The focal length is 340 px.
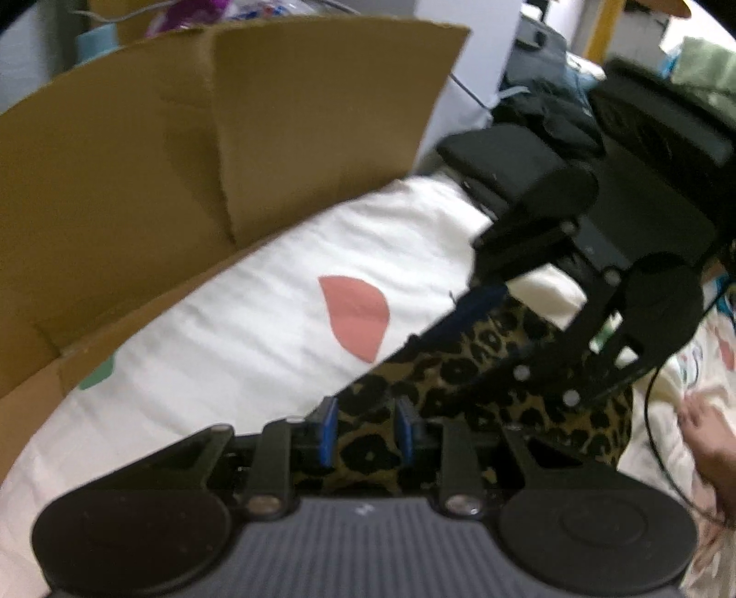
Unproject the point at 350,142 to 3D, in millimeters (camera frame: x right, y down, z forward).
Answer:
(-15, -163, 280)

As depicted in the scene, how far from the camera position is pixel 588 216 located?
12.7cm

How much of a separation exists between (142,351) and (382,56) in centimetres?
29.4

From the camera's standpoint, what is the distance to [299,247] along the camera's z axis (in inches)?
11.24

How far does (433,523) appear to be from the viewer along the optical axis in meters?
0.052

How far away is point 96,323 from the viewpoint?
228 millimetres

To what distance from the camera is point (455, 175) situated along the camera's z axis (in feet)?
1.226

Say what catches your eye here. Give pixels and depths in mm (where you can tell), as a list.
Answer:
- white sheet (258, 332): 239 mm
- leopard-print garment (484, 369)

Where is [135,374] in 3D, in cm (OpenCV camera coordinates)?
(-16.9, 3.9, 20.4)

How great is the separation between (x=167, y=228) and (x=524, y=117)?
0.505 meters

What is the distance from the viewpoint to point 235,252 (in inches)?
11.98

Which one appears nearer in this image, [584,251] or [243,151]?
[584,251]

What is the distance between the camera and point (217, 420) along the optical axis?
0.646 feet

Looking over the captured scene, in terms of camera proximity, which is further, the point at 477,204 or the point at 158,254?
the point at 477,204

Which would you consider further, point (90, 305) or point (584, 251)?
point (90, 305)

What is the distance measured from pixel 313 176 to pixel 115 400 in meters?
0.253

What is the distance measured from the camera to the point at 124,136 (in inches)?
6.36

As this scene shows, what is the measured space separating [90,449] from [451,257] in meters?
0.330
